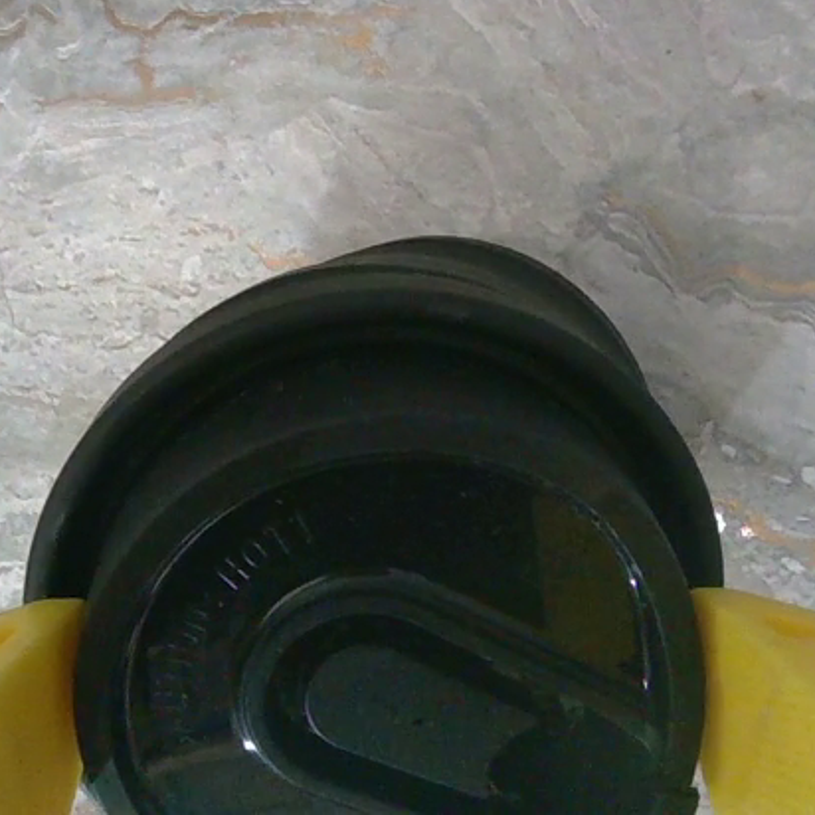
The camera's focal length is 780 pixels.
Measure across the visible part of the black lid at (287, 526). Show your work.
Actual span ≈ 8.3 cm
Endpoints: (40, 528), (712, 525)
Apparent span = √((712 - 40)² + (528 - 525)²) = 672 px
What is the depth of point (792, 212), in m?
0.138
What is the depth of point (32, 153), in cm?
18.7
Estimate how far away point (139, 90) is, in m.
0.175
